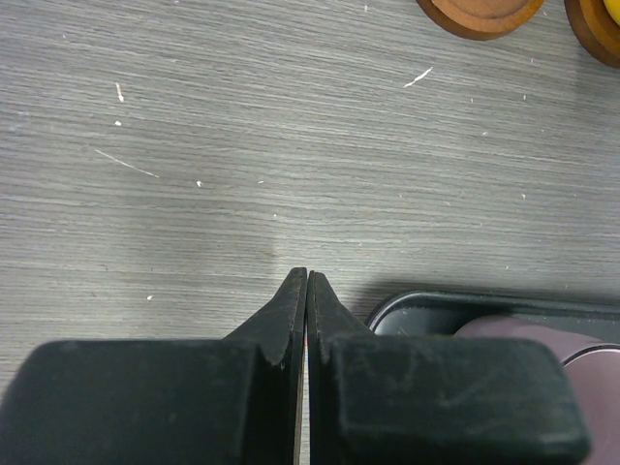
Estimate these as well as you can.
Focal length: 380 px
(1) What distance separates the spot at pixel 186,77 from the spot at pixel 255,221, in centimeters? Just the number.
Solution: 9.4
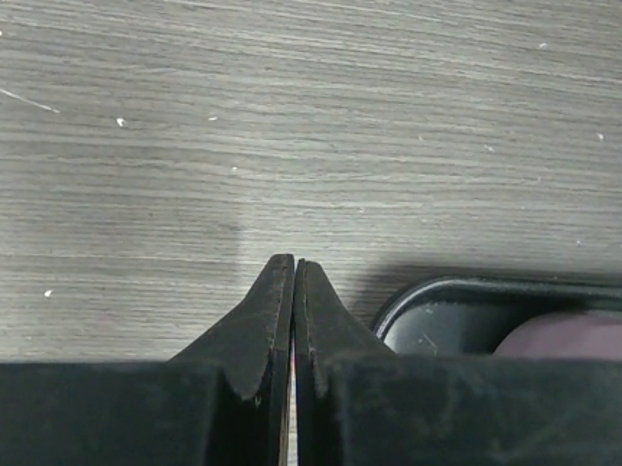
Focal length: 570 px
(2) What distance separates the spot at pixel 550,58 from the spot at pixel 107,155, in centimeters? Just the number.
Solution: 20.7
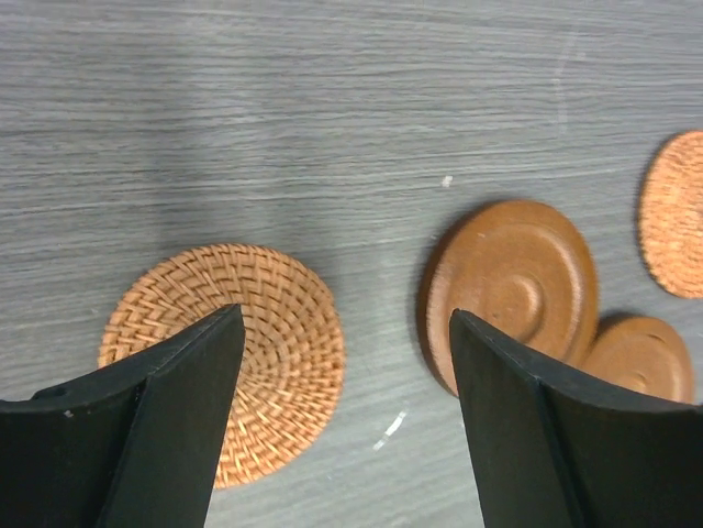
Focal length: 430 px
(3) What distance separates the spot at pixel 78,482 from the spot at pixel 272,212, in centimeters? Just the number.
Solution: 12.8
